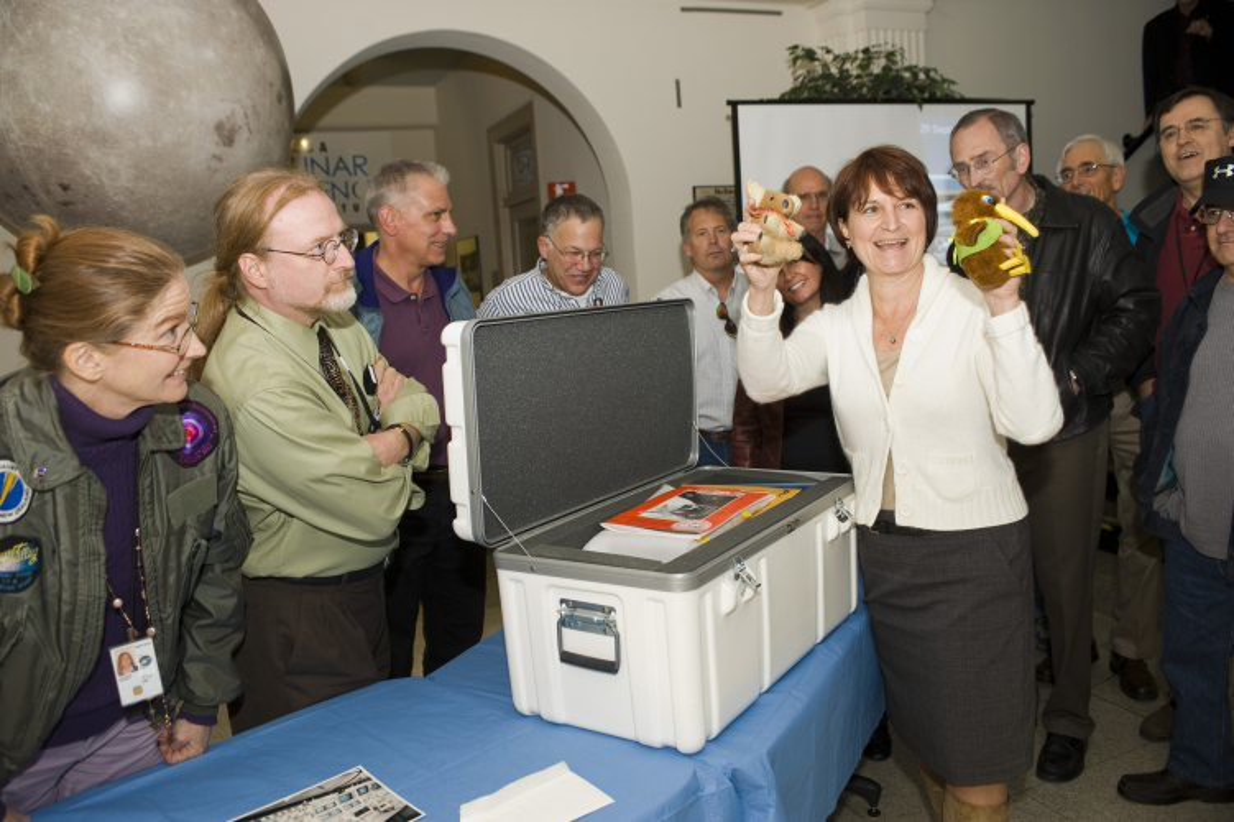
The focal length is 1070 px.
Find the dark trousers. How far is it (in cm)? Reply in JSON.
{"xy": [1067, 561], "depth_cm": 264.9}
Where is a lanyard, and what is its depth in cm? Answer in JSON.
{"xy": [143, 600], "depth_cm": 173.0}
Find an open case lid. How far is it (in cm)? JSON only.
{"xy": [567, 411], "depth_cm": 199.2}
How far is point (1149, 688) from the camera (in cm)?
317.8
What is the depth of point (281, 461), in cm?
187.3
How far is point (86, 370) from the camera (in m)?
1.616
